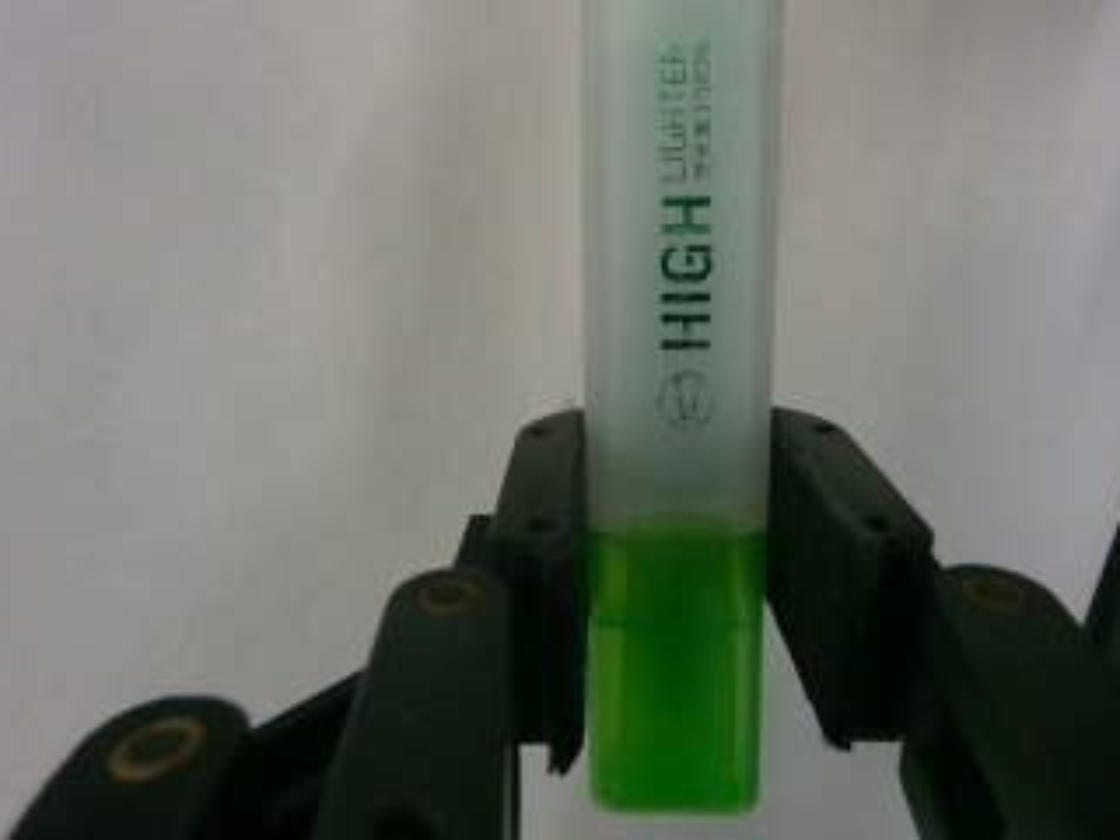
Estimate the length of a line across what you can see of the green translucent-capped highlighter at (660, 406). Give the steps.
True size ≈ 2.0 cm
Opposite edges: (586, 406), (768, 406)
Size in pixels = 768 - 586 = 182 px
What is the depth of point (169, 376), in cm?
14.5
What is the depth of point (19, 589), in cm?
14.1
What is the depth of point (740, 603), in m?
0.084
